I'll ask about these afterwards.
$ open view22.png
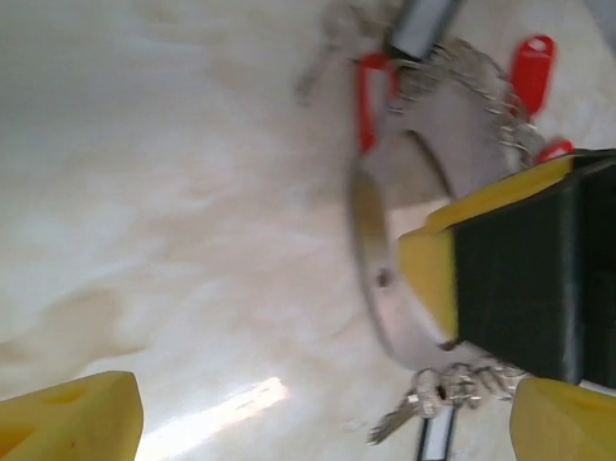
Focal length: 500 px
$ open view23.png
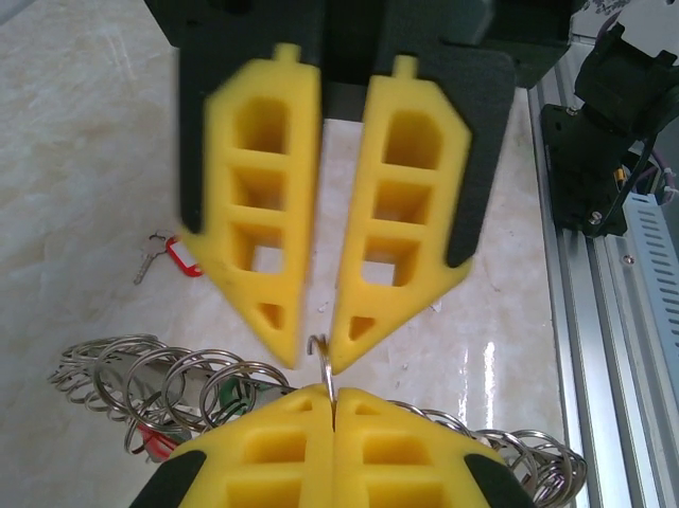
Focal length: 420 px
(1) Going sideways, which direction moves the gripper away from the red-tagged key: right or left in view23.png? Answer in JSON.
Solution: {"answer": "right"}
